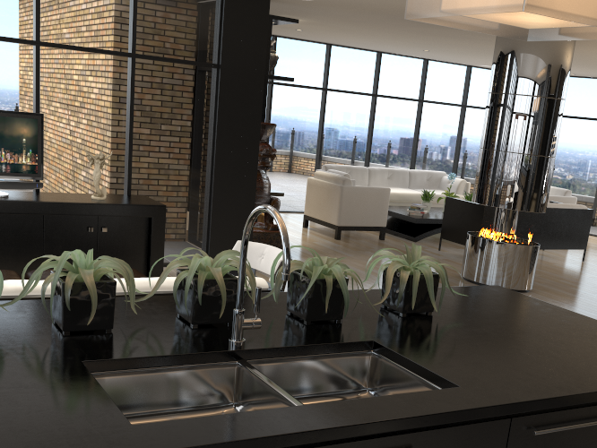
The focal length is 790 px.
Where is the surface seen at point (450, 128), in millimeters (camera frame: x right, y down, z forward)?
(2784, -1728, 14726)

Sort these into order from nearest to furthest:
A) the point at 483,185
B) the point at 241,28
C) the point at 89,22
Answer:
the point at 89,22 < the point at 241,28 < the point at 483,185

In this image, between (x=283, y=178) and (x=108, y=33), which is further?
(x=283, y=178)

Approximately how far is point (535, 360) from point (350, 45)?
36.8 feet

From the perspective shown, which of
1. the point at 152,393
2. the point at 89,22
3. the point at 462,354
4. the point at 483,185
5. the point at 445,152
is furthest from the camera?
the point at 445,152

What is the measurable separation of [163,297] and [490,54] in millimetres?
10114

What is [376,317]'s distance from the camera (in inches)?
106

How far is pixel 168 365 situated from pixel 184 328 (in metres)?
0.26

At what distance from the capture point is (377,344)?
94.2 inches

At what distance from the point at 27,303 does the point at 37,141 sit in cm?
488

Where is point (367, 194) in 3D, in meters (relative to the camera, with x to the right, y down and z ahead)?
(0.96, -0.40, 11.12)

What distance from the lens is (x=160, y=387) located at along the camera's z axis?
2.10 m

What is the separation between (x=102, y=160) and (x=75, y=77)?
866mm

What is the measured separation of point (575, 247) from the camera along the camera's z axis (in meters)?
11.1

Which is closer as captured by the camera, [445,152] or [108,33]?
[108,33]

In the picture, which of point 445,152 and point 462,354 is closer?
point 462,354

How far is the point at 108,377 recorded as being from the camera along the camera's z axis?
2030 mm

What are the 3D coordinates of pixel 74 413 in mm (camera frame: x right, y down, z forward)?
(-474, 400, 1659)

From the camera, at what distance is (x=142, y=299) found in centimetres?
239

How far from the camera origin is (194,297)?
2.37 meters

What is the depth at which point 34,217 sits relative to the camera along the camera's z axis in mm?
6925

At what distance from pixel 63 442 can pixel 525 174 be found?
24.8ft

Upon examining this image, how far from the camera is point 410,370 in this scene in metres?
2.25
